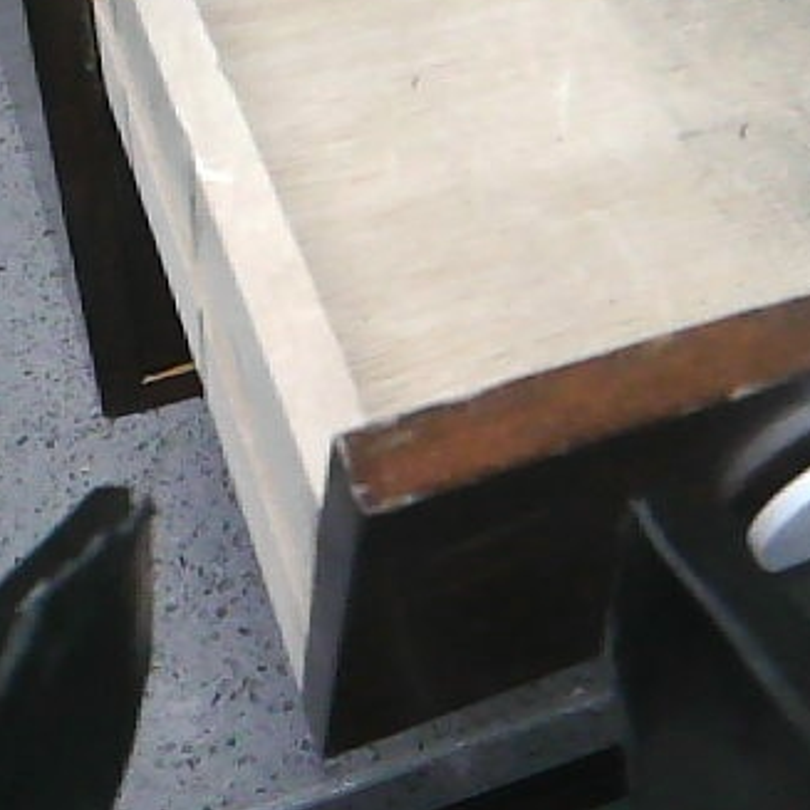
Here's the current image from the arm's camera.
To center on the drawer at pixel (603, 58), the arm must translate right.
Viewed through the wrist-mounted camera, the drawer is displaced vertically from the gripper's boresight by 1.3cm up.
